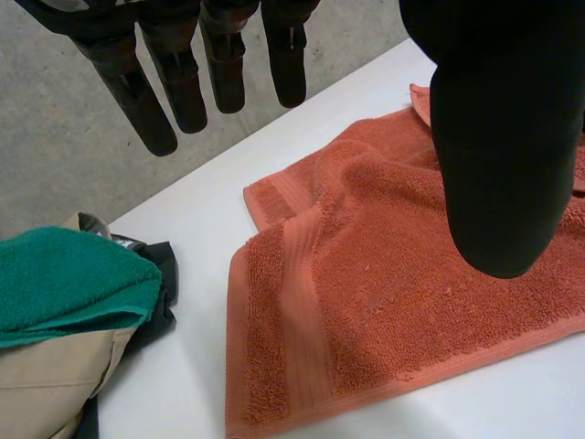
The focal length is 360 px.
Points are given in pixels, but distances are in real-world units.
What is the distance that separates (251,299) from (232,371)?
0.175 ft

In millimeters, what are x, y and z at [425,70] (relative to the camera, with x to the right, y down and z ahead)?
(228, -262, 616)

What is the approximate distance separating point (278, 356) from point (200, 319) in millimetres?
101

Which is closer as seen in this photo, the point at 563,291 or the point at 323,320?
the point at 563,291

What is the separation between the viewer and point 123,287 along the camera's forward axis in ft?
1.04

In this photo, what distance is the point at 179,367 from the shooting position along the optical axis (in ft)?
0.92

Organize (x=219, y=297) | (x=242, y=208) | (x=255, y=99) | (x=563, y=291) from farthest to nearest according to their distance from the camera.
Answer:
(x=255, y=99)
(x=242, y=208)
(x=219, y=297)
(x=563, y=291)

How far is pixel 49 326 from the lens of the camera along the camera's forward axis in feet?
0.94

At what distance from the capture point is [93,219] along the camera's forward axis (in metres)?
0.39

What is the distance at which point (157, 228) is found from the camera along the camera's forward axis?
0.52 metres

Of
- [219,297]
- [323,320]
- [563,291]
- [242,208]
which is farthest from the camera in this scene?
[242,208]

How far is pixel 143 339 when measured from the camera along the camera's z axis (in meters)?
0.31

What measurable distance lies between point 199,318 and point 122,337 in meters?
0.06

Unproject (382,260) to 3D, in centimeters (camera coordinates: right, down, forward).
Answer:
(6.9, 2.9, 27.6)

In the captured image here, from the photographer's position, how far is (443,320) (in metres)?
0.22

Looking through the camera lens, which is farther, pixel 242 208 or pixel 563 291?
pixel 242 208

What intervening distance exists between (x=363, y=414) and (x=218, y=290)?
18.6cm

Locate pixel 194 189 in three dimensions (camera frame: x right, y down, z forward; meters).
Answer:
(-0.164, -0.054, 0.596)

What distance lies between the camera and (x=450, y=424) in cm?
17.5

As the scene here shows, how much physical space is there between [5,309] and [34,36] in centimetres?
43.5

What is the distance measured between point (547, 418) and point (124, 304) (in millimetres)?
291

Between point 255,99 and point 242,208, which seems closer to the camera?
point 242,208

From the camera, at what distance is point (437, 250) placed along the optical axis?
0.26 meters
